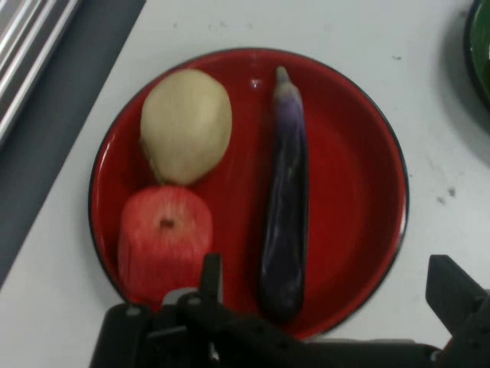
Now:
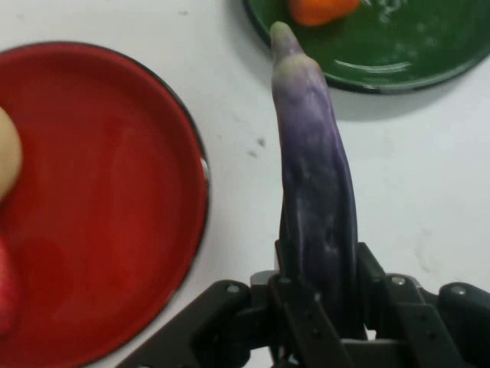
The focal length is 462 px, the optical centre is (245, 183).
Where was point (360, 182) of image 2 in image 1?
out of view
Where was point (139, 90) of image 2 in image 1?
[351, 113]
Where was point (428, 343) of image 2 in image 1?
on the gripper
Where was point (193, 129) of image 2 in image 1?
[399, 159]
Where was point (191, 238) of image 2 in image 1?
[372, 258]
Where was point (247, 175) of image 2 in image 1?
[431, 218]
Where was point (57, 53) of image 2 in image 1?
[287, 63]
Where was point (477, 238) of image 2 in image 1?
out of view
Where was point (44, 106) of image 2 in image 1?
[255, 106]
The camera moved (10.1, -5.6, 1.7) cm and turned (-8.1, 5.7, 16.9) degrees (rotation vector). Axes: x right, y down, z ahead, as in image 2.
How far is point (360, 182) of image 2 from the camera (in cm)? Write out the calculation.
Match in image 1: out of view, so can't triangulate
Depth by eye ≈ 34.8 cm
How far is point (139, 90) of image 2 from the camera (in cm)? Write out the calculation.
Match in image 1: (351, 113)
Lens distortion: small
With the camera's turn undone = (351, 113) rotated by (8.1, -5.7, -16.9) degrees = (272, 25)
Shift in x = 272 - 139 = 133 px
Pixels from centre = 272 - 245 = 27 px
Depth = (focal length * move right - pixels from centre * move ahead) / shift = (462 * 10.1 - 27 * 1.7) / 133 = (4666.2 - 45.9) / 133 = 4620.3 / 133 = 34.7 cm
